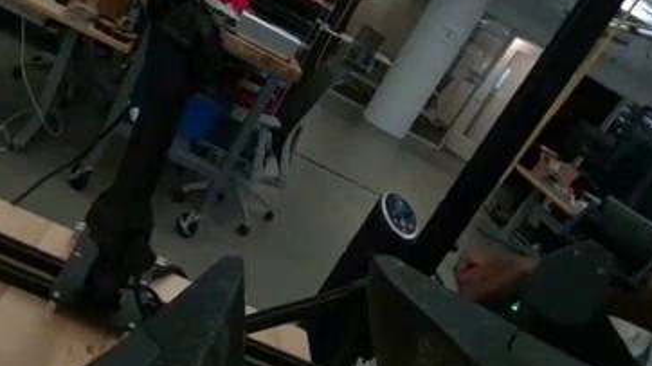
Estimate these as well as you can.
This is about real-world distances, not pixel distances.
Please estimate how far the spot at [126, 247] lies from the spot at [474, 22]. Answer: Roughly 5.26 metres in a straight line.
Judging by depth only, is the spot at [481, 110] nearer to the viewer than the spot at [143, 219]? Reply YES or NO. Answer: NO.
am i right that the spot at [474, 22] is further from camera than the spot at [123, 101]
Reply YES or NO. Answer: YES.
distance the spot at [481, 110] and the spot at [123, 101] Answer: The distance is about 3.84 metres.
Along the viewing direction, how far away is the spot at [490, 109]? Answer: It's about 5.66 metres away.
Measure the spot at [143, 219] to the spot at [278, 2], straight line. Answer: Just about 3.33 metres.
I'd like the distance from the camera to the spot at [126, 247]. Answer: The camera is 0.74 metres from the spot at [126, 247].
